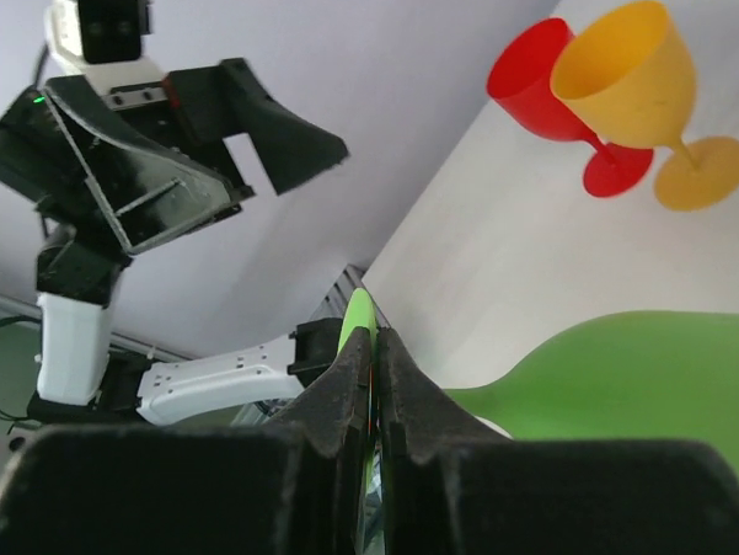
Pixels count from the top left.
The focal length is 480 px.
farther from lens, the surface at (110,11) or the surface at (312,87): The surface at (312,87)
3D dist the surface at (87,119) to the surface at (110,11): 8.8 cm
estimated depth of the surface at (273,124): 32.8 cm
